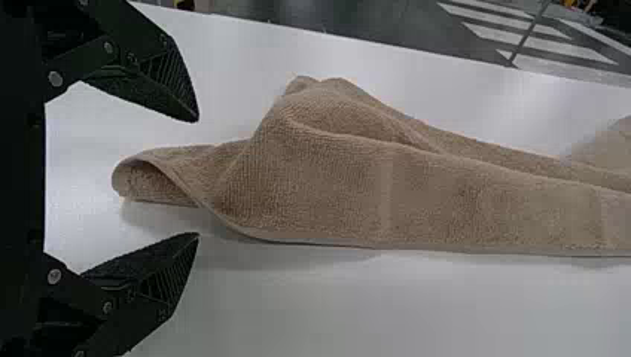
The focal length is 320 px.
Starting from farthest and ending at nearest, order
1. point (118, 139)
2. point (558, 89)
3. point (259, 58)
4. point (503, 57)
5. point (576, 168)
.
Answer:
point (503, 57)
point (558, 89)
point (259, 58)
point (576, 168)
point (118, 139)

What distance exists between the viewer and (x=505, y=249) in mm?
246

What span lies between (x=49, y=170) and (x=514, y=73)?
0.655m

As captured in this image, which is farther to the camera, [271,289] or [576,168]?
[576,168]

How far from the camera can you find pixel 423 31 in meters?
3.647

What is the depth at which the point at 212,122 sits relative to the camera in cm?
28.8

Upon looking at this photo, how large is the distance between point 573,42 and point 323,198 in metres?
6.243

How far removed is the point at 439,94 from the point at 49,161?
0.422m

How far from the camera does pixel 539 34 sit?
463.5 centimetres

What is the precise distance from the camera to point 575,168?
1.044 feet

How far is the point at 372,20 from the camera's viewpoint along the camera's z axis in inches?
142.36

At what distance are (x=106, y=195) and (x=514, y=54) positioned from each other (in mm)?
4470

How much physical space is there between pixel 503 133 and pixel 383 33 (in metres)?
3.291

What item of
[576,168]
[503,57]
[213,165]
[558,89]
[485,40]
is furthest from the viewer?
[485,40]

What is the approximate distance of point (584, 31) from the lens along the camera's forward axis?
5495 mm

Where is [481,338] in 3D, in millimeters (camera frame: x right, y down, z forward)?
(99, 96, 191)

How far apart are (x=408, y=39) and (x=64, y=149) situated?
3612mm

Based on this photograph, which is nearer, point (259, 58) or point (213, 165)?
point (213, 165)

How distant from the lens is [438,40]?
3.498 meters

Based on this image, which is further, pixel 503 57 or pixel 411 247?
pixel 503 57

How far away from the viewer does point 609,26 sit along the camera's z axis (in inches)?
252.89

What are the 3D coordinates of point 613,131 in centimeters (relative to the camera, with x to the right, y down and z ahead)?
(41.7, -6.4, 44.6)

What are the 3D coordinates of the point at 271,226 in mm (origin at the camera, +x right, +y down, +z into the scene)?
(-29, 33, 212)
